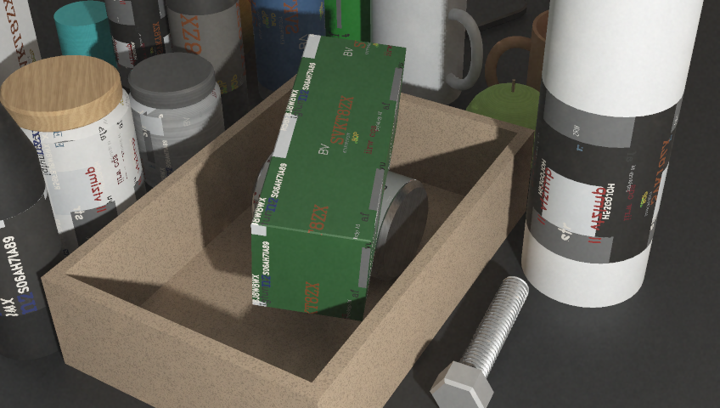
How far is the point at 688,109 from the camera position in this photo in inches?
34.62

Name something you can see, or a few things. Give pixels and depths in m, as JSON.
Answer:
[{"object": "bolt", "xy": [481, 351], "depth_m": 0.610}]

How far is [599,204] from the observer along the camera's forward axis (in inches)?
24.48

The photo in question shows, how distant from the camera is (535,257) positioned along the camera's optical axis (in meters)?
0.680

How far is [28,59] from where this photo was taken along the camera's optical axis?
0.736 meters

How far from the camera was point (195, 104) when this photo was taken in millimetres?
744

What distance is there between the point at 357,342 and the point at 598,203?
18.8 cm

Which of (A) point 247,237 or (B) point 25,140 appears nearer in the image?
(B) point 25,140

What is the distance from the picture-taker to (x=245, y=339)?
0.651 m

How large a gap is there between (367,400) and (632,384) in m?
0.174

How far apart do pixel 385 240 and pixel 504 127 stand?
0.139 meters

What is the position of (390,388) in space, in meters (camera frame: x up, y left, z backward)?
(-0.115, -0.019, -0.608)

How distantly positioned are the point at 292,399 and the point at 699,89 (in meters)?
0.561

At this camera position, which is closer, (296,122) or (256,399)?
(256,399)

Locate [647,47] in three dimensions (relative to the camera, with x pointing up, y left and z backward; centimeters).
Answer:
(8.9, -16.3, -55.4)

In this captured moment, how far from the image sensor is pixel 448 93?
2.902 ft

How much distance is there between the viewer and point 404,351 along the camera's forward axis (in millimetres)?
611
